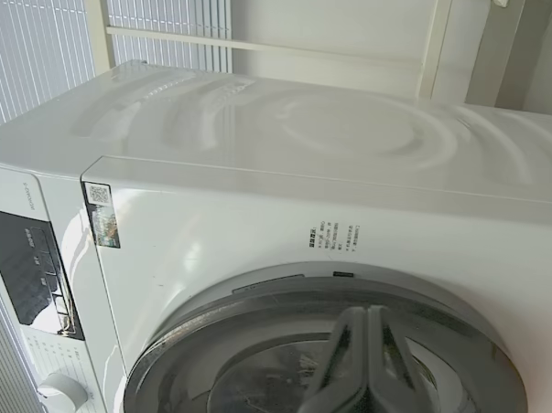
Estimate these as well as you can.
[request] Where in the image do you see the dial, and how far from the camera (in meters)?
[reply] [62, 394], 0.608 m
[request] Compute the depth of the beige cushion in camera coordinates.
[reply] This image doesn't seem to have a beige cushion in it.
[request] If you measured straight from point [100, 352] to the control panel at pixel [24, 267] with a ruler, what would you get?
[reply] The distance is about 0.125 m.
